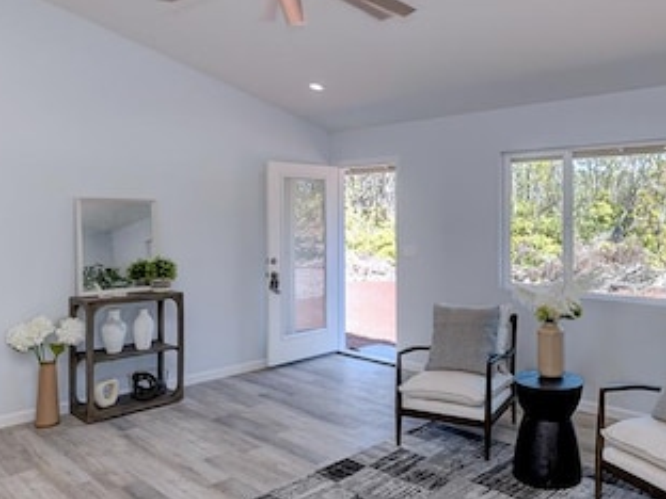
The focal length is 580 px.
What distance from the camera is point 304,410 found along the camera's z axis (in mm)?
4778

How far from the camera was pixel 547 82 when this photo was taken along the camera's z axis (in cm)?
414

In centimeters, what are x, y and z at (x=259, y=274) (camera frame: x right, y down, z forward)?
(-68, 23, 602)

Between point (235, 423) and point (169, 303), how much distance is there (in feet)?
4.69

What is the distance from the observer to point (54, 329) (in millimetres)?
4755

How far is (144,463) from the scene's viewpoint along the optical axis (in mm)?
3972

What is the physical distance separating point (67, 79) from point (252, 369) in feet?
9.96

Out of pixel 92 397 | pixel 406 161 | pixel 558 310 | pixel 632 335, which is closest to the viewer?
pixel 558 310

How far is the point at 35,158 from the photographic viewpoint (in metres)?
4.78

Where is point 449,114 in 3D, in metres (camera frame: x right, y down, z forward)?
(1.11, -1.27, 5.20)

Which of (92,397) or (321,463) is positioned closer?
(321,463)

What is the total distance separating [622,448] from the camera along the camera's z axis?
2.85m

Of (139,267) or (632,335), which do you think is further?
(139,267)

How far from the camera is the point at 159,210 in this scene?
538 cm

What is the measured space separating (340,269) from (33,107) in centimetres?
320

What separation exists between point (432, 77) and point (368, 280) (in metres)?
4.99

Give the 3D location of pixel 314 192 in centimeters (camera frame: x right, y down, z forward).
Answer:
(-14, -62, 627)

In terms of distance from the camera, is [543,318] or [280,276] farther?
[280,276]

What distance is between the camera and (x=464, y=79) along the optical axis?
14.5ft

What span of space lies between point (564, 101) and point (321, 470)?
10.7 ft

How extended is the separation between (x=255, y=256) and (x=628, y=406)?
3.67 m

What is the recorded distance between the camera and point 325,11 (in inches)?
151

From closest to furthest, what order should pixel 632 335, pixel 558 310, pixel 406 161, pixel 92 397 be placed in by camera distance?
pixel 558 310 → pixel 632 335 → pixel 92 397 → pixel 406 161
